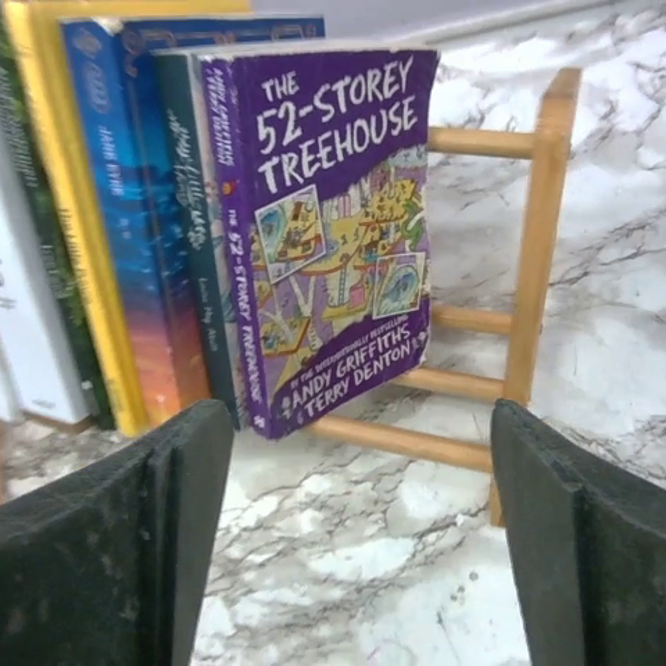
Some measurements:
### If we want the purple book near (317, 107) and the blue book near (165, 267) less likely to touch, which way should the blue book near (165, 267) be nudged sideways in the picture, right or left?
left

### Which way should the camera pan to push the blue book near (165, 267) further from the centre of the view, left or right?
right

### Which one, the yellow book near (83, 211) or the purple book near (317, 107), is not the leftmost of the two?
the purple book

